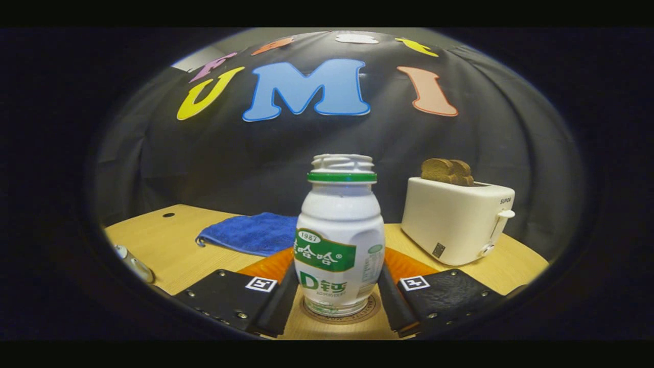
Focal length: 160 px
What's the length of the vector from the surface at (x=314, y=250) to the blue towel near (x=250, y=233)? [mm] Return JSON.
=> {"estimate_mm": 251}
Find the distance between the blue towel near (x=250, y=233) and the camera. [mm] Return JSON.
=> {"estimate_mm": 278}
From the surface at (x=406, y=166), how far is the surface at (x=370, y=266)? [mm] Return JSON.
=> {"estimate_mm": 353}
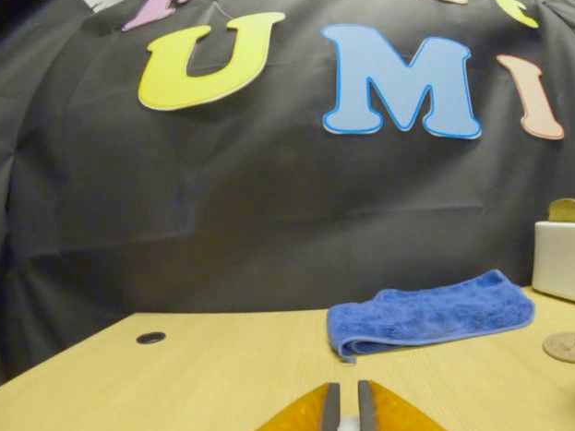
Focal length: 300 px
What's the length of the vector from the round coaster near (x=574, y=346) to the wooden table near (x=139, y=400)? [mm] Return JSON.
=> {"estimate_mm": 552}
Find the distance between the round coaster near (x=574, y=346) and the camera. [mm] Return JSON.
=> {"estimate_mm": 199}
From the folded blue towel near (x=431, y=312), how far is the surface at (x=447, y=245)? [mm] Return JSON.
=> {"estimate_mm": 212}
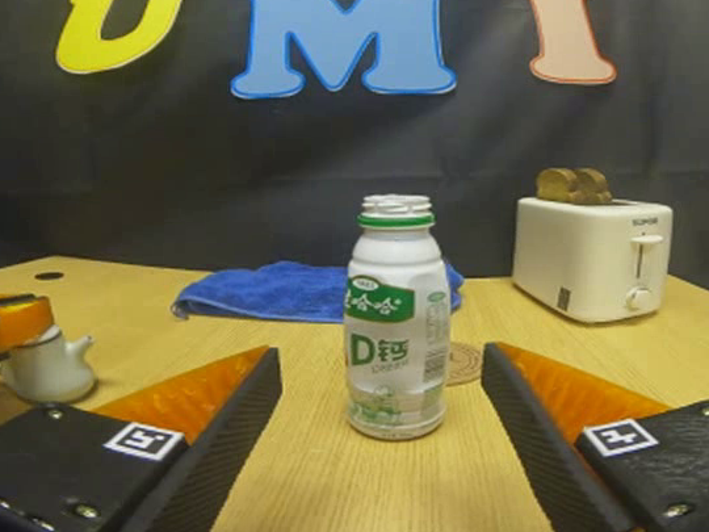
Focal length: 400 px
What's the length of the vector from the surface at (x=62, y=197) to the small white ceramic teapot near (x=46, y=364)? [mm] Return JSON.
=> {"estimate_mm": 594}
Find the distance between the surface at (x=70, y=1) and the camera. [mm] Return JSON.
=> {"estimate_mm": 455}
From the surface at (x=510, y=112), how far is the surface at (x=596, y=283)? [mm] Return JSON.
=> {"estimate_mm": 341}
